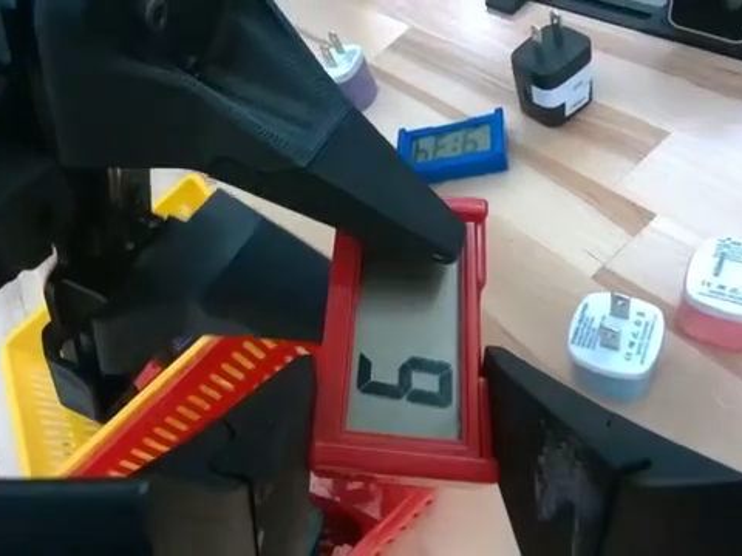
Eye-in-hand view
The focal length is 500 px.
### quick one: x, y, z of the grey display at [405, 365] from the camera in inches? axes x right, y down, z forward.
0.4, 0.6, 3.9

